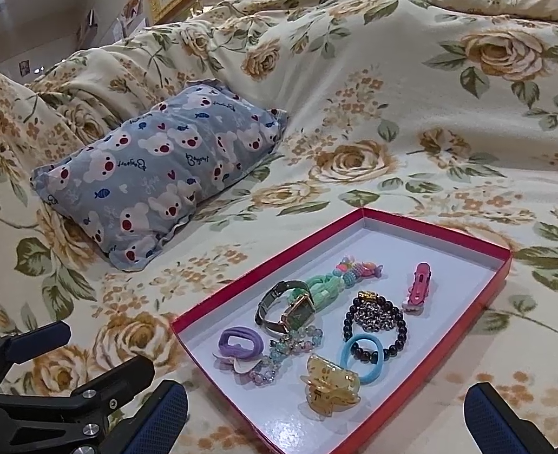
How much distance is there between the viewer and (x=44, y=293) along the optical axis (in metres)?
0.466

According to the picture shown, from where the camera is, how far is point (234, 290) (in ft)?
1.144

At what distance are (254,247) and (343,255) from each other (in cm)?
16.1

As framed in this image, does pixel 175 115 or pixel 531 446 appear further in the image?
pixel 175 115

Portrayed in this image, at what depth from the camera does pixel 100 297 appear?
50.6 cm

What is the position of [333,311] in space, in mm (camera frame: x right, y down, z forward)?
(51, 80, 308)

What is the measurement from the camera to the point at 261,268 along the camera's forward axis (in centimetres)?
36.5

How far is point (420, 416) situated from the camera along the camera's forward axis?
0.182m

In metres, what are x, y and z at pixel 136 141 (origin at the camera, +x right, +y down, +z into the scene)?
(-0.298, -0.186, 0.637)

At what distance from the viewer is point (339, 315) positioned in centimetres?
30.0

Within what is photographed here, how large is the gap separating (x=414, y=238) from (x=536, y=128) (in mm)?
363

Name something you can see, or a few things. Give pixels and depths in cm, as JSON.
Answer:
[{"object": "grey bear-print pillow", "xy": [159, 175], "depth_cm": 63.5}]

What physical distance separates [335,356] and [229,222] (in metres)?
0.426

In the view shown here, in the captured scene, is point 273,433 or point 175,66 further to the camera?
point 175,66

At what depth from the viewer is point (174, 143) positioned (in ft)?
2.212

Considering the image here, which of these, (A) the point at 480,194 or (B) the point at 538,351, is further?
(A) the point at 480,194

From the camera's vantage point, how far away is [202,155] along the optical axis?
70.9 centimetres

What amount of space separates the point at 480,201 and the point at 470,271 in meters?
0.198
